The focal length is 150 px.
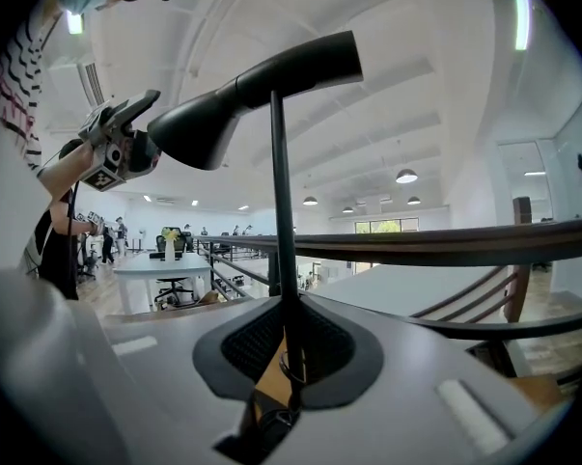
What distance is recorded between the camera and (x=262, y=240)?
716mm

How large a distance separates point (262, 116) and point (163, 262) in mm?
3623

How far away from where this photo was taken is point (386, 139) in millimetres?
3162

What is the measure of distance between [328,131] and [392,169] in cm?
288.0

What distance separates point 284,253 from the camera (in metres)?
0.110

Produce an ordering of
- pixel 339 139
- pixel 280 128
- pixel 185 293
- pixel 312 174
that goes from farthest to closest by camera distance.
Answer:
pixel 312 174
pixel 339 139
pixel 185 293
pixel 280 128

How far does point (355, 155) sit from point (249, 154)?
11.598ft

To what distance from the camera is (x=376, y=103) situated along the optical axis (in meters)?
2.246

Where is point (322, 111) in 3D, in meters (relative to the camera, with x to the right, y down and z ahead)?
(0.753, -2.846, 2.778)

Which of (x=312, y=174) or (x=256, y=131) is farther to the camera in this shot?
(x=312, y=174)

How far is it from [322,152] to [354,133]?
1254 mm

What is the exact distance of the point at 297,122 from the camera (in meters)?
3.174

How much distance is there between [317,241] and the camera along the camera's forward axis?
1.519ft

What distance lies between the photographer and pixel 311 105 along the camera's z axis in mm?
2619

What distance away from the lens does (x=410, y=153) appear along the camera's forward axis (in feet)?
11.359

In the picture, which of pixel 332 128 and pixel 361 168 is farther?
pixel 361 168

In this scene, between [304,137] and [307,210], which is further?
[307,210]

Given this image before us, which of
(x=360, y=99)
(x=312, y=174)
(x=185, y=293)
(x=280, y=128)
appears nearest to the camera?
(x=280, y=128)

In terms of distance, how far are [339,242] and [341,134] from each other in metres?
4.274

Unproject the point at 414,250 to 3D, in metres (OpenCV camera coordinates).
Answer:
(0.271, 0.042, 0.265)

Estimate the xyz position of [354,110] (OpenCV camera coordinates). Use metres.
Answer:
(1.458, -2.768, 2.553)

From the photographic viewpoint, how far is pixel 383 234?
32.8cm

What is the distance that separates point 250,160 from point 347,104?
3628 mm
